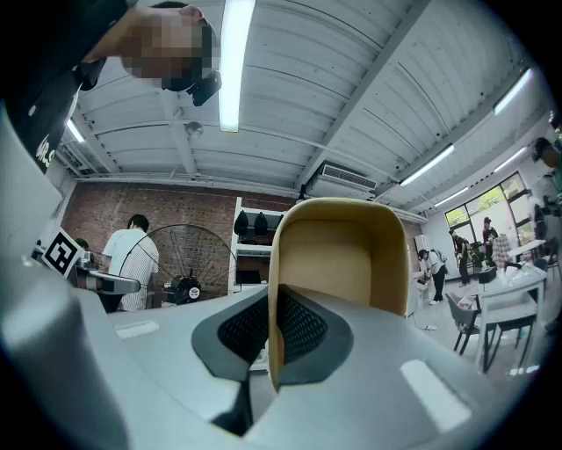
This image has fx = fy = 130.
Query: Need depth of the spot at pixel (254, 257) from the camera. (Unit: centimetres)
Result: 191.8
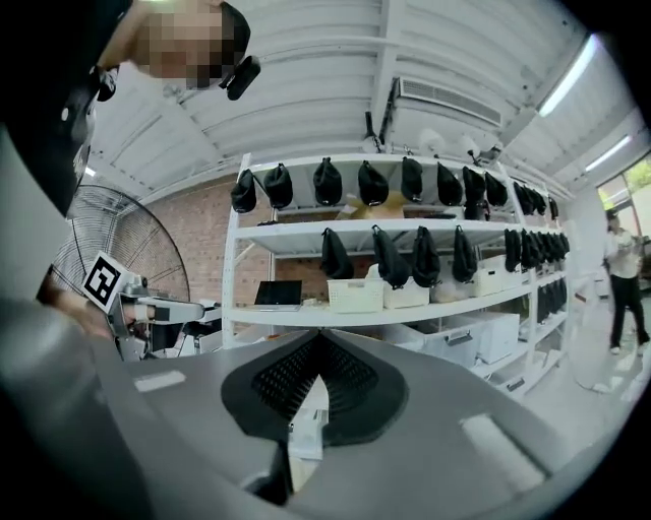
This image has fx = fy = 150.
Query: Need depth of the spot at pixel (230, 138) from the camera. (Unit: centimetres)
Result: 144.4
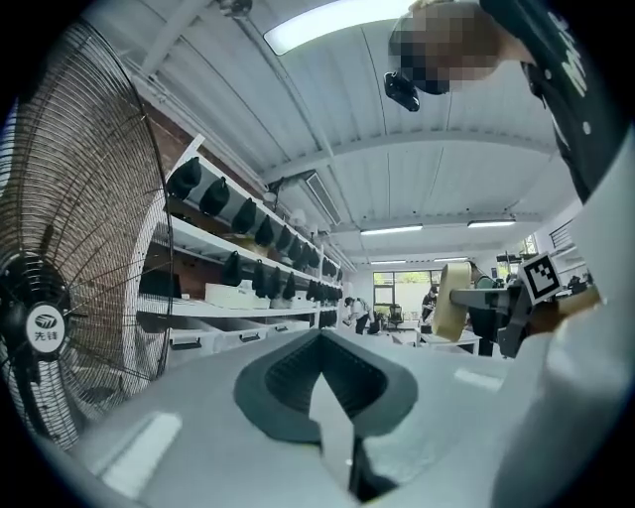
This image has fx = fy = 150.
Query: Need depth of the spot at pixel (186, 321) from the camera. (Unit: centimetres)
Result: 80.4
